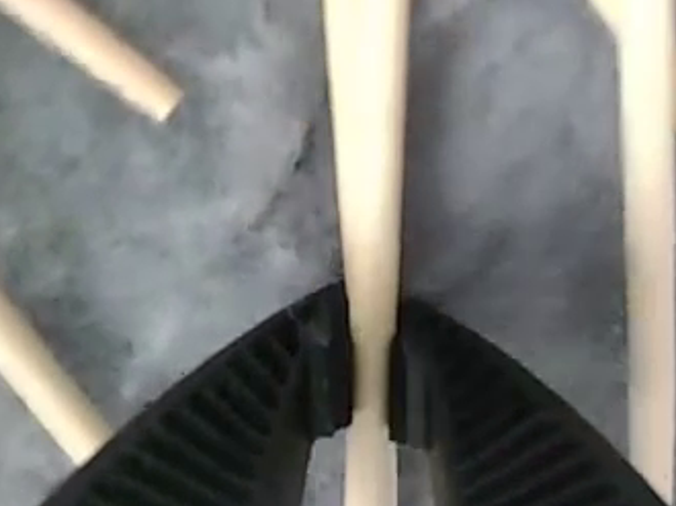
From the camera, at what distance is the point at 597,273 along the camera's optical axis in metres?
0.12

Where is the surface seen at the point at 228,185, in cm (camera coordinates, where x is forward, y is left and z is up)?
(11.3, 1.3, 0.8)

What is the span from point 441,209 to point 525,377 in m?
0.02

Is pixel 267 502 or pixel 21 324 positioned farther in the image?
pixel 21 324

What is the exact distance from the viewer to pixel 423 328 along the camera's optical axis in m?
0.11

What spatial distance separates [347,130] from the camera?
108 mm

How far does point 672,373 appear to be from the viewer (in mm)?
119

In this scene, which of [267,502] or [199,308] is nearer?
[267,502]

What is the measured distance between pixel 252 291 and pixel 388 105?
3.1 cm

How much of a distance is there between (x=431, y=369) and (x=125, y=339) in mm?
40

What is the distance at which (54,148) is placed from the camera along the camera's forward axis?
0.11 meters

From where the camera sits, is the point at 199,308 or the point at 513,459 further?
the point at 199,308

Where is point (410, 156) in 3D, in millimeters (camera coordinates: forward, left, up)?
(111, -9, 12)

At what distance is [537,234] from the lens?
11.4 cm

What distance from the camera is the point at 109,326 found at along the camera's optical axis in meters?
0.12

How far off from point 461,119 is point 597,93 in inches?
0.64

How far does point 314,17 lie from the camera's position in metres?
0.10

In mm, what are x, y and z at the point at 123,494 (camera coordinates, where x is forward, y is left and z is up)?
(95, 21, -23)

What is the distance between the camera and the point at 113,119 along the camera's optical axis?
4.36 inches

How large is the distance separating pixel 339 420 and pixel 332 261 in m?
0.02

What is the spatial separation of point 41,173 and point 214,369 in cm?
3.2
